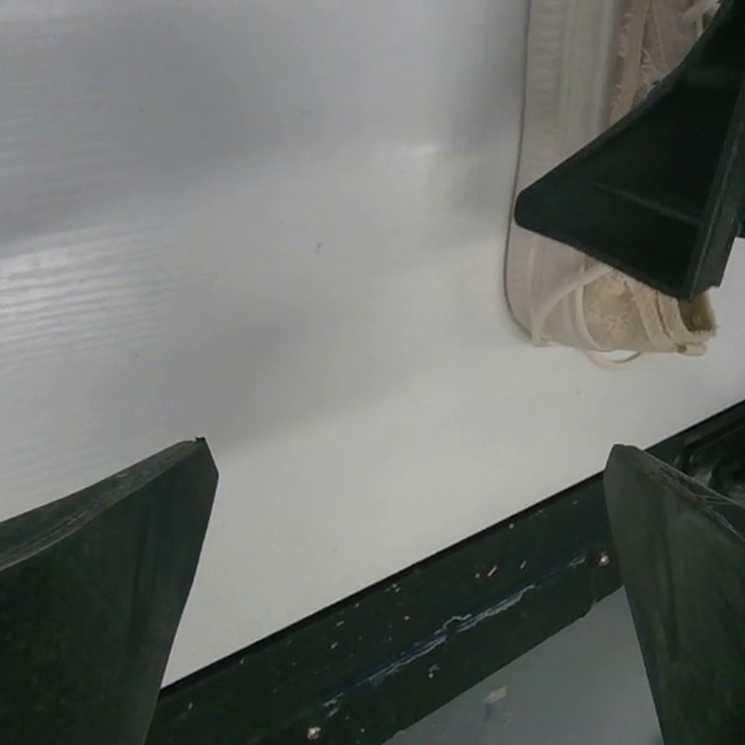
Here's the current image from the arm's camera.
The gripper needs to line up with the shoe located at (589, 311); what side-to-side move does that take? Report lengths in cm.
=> Right by 7.5 centimetres.
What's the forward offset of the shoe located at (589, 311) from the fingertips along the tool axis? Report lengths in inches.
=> 5.5 inches.
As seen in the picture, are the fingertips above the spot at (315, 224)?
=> No.
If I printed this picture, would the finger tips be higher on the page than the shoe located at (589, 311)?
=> No.
